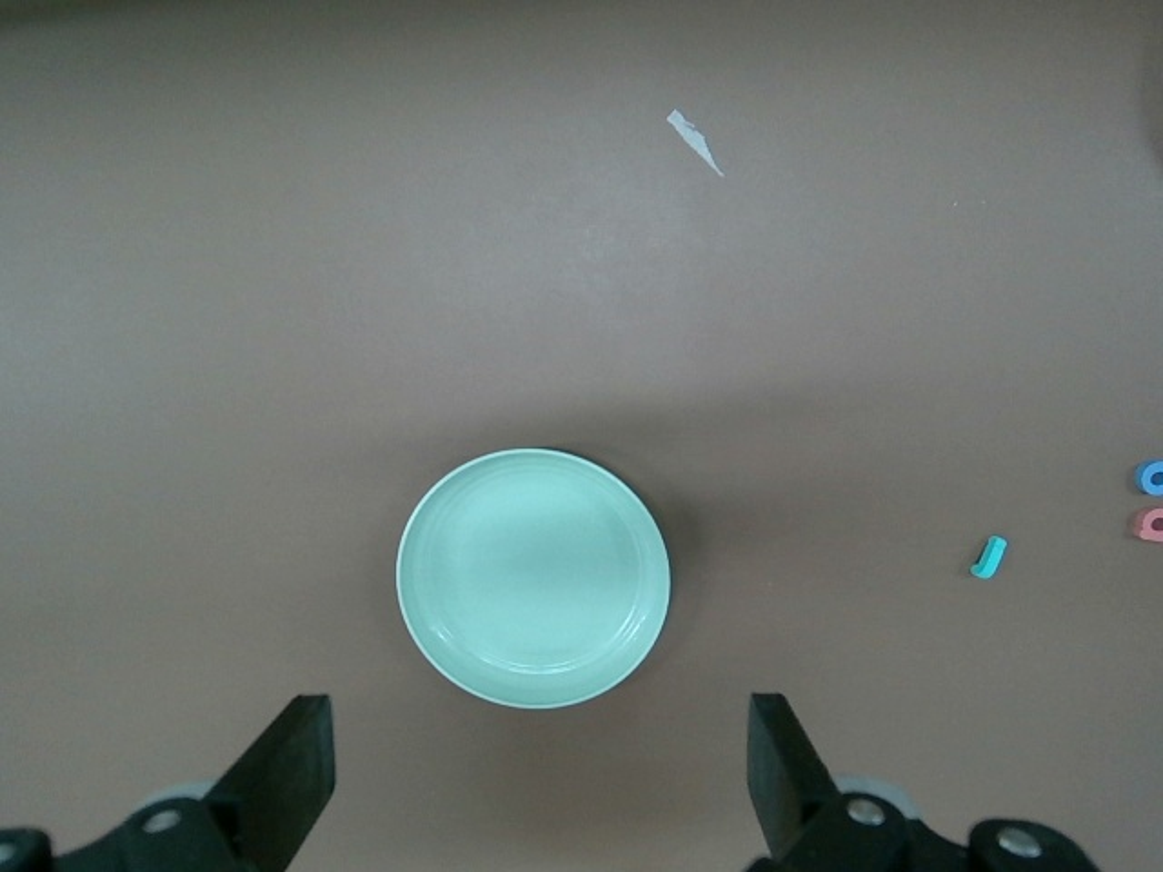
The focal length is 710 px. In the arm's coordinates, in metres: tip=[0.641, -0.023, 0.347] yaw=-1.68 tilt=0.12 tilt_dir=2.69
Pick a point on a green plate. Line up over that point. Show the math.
Green plate: pixel (531, 567)
Where the gripper would land: (593, 430)
Error right in the image ≈ -0.047 m
Error up in the image ≈ -0.103 m
Image right, in the arm's axes = (cos(yaw), sin(yaw)) = (cos(-1.68), sin(-1.68)) = (-0.109, -0.994)
Image up, in the arm's axes = (-sin(yaw), cos(yaw)) = (0.994, -0.109)
Move = error right × image right + error up × image up = -0.047 × (-0.109, -0.994) + (-0.103) × (0.994, -0.109) = (-0.097, 0.058) m
Target = tip + move = (0.641, -0.023) + (-0.097, 0.058) = (0.544, 0.035) m
Length of the move = √((-0.097)² + 0.058²) = 0.113 m
Lined up before moving (within 0.02 m)? 0.113 ≥ 0.02, so no
